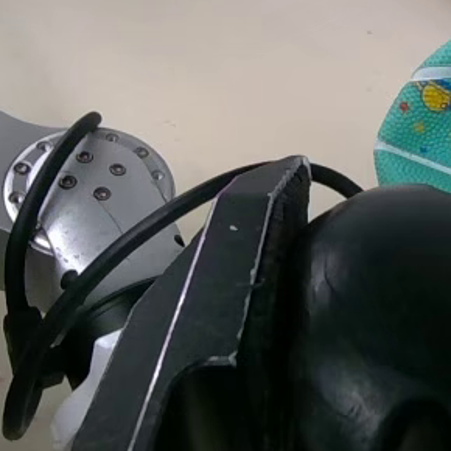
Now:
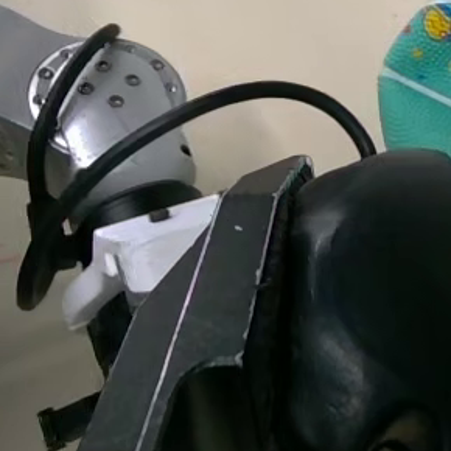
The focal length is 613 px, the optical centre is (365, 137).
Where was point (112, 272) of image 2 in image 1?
hidden
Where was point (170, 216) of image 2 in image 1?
hidden
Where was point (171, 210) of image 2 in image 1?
hidden
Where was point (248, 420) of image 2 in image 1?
on the gripper
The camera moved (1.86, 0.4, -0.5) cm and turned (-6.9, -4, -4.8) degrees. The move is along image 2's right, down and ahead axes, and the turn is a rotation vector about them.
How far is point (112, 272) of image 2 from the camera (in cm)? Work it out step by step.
In image 1: hidden, so can't triangulate
Depth by eye ≈ 18.0 cm
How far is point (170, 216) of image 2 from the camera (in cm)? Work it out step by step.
In image 1: hidden, so can't triangulate
Depth by eye ≈ 17.8 cm
